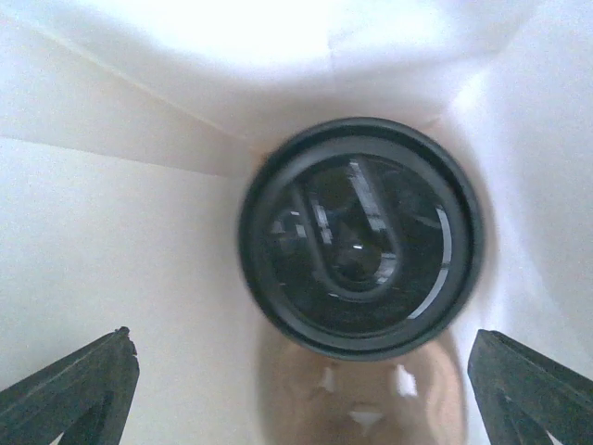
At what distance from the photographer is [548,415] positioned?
66mm

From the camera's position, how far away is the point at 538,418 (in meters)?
0.069

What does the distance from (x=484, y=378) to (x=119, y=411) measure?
8.9 cm

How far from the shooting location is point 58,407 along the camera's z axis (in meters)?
0.066

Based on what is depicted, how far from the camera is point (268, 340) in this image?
25.3 centimetres

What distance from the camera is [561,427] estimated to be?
6.3 cm

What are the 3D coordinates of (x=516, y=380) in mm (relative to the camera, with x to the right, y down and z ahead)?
(47, 33, 75)

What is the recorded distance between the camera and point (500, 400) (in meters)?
0.081

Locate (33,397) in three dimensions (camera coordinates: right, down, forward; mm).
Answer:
(-44, 30, 61)

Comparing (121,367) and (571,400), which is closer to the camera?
(571,400)

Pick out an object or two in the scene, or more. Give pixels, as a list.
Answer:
- glossy-lidded takeout coffee (362,236)

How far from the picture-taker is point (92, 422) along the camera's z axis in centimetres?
8.1

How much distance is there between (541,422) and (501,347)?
1.6 cm

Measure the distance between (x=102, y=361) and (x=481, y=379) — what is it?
0.294ft

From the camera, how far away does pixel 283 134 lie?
0.252 meters
